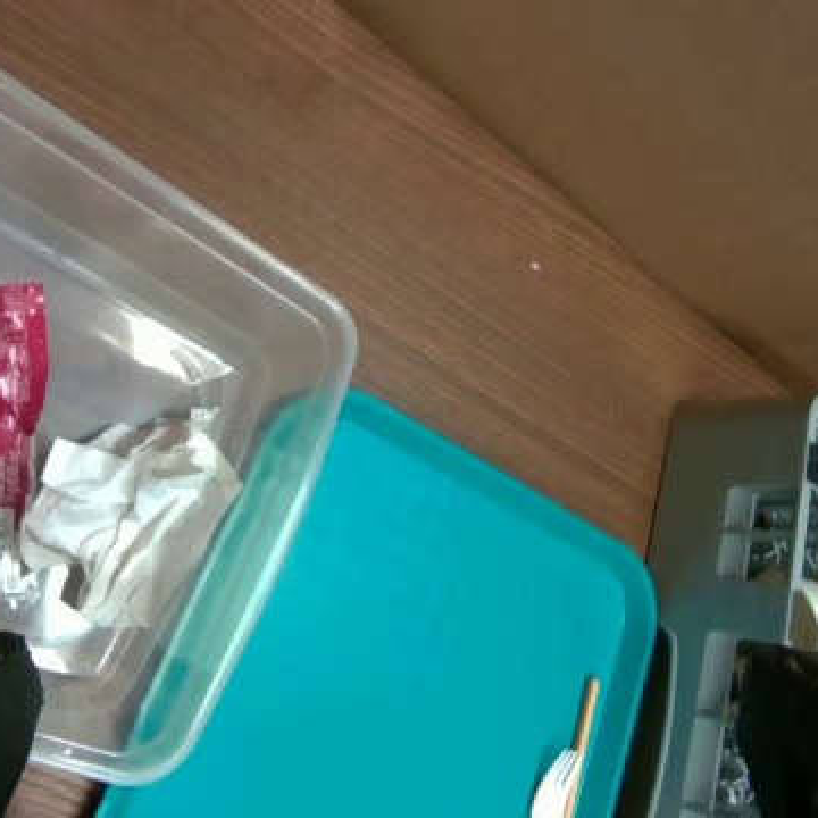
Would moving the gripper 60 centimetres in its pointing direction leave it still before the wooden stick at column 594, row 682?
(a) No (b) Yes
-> a
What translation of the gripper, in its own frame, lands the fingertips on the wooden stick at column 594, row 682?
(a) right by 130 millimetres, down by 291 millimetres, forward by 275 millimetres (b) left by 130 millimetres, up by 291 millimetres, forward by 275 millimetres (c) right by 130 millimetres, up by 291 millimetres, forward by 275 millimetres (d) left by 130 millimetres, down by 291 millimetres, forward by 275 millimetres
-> a
